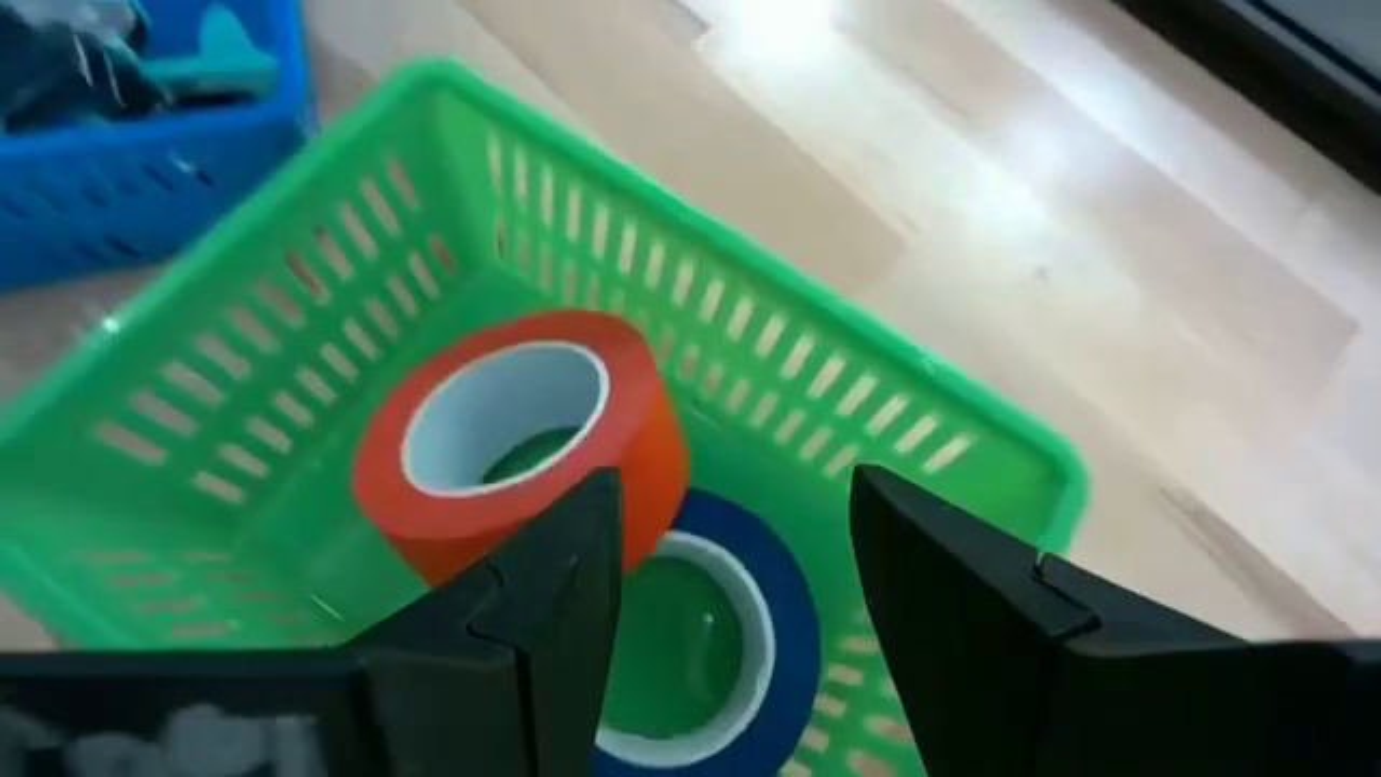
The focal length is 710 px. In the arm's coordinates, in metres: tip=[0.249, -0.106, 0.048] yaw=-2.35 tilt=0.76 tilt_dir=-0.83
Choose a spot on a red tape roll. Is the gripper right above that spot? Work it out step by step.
Red tape roll: pixel (518, 432)
Spot straight below the gripper: (720, 560)
Offset right in the picture ≈ -0.046 m
Offset up in the picture ≈ 0.025 m
Picture right, in the arm's axes = (cos(yaw), sin(yaw)) = (cos(-2.35), sin(-2.35)) = (-0.703, -0.711)
Picture up, in the arm's axes = (-sin(yaw), cos(yaw)) = (0.711, -0.703)
Move = offset right * picture right + offset up * picture up = -0.046 * (-0.703, -0.711) + 0.025 * (0.711, -0.703) = (0.050, 0.015) m
Goal = tip + move = (0.249, -0.106) + (0.050, 0.015) = (0.299, -0.091) m
Length of the move = sqrt(0.050^2 + 0.015^2) = 0.052 m
Lined up (within 0.02 m)? 0.052 >= 0.02, so no
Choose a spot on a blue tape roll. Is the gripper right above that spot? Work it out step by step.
Blue tape roll: pixel (723, 626)
Spot straight below the gripper: (720, 560)
Offset right in the picture ≈ 0.001 m
Offset up in the picture ≈ -0.014 m
Picture right, in the arm's axes = (cos(yaw), sin(yaw)) = (cos(-2.35), sin(-2.35)) = (-0.703, -0.711)
Picture up, in the arm's axes = (-sin(yaw), cos(yaw)) = (0.711, -0.703)
Move = offset right * picture right + offset up * picture up = 0.001 * (-0.703, -0.711) + (-0.014) * (0.711, -0.703) = (-0.011, 0.009) m
Goal = tip + move = (0.249, -0.106) + (-0.011, 0.009) = (0.238, -0.097) m
Length of the move = sqrt((-0.011)^2 + 0.009^2) = 0.014 m
Lined up (within 0.02 m)? 0.014 < 0.02, so yes
